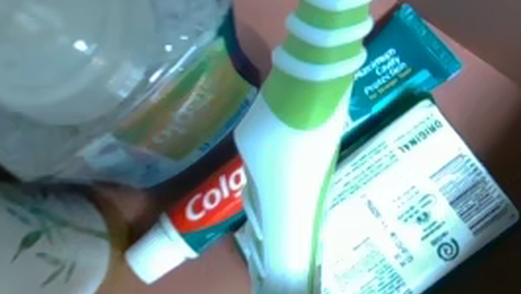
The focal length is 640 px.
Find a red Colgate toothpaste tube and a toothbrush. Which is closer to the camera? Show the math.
Red Colgate toothpaste tube: pixel (414, 63), depth: about 23.4 cm
Toothbrush: pixel (286, 134), depth: about 6.5 cm
Comparison: 6.5 < 23.4
Closer: toothbrush
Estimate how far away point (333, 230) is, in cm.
21.7
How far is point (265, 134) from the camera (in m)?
0.066
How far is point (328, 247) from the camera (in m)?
0.216
